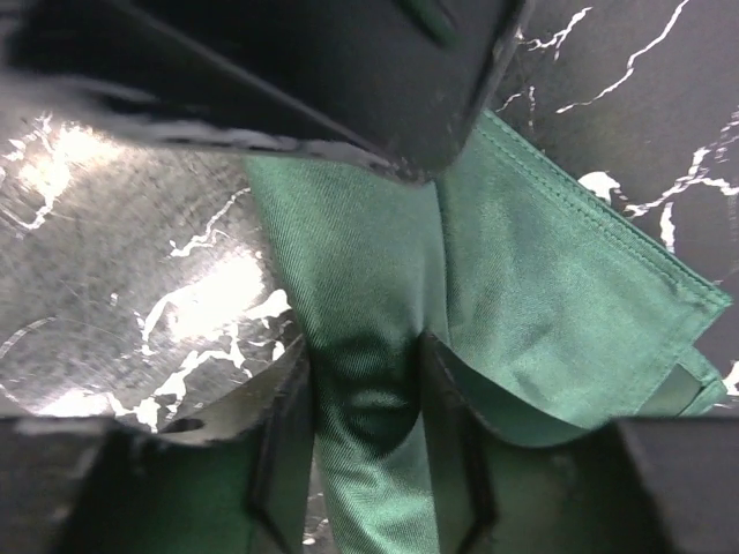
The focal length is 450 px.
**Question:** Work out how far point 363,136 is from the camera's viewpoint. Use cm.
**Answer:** 6.9 centimeters.

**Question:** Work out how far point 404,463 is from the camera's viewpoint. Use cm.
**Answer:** 13.7 centimeters.

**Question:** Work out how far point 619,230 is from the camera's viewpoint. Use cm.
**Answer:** 15.0 centimeters.

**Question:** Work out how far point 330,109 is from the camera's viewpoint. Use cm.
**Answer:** 6.2 centimeters.

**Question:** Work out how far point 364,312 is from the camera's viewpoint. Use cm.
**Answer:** 12.9 centimeters.

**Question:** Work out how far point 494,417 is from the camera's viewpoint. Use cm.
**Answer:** 7.8 centimeters.

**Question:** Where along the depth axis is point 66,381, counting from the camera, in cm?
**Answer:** 14.8 centimeters.

